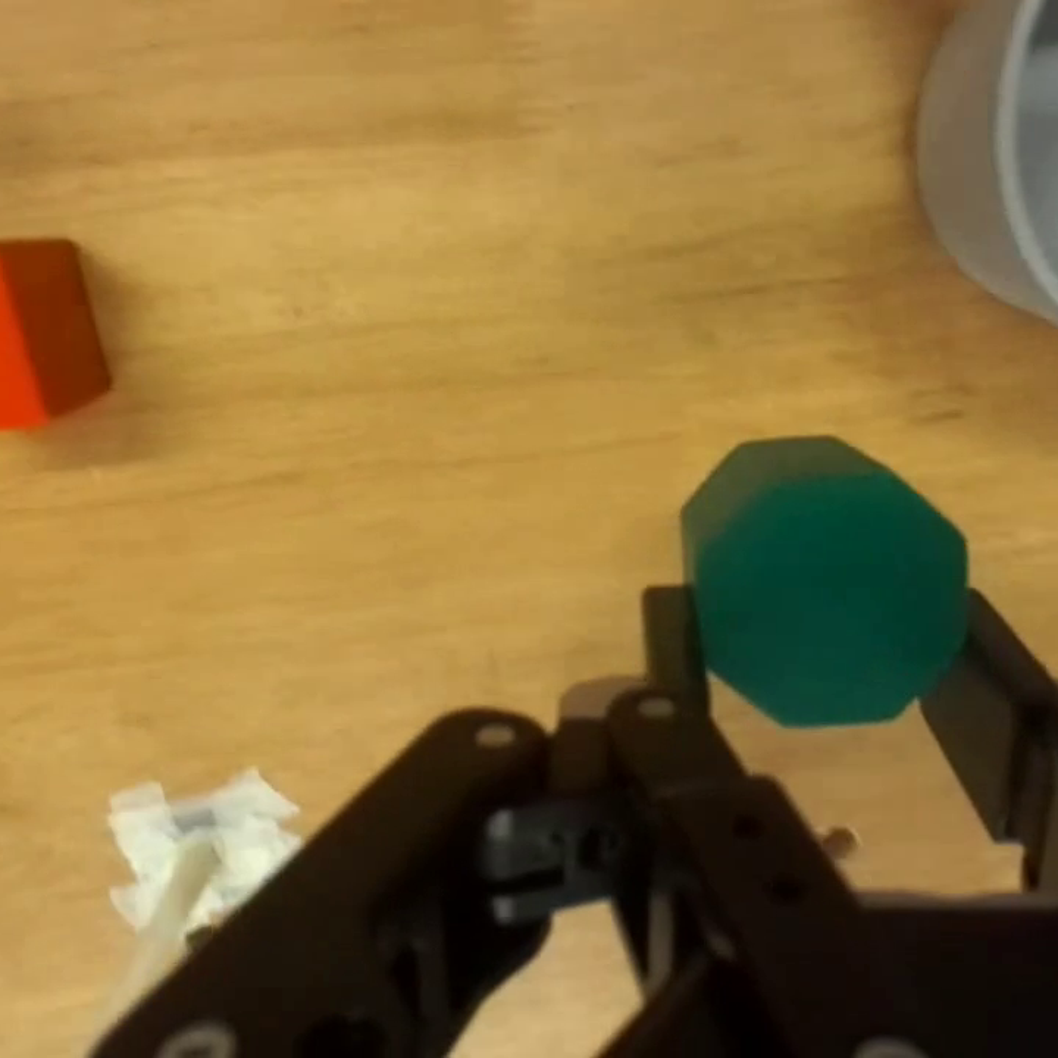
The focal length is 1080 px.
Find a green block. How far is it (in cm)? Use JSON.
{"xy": [823, 553], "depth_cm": 14.9}
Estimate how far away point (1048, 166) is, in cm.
22.7
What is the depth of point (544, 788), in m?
0.12
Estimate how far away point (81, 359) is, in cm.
21.1
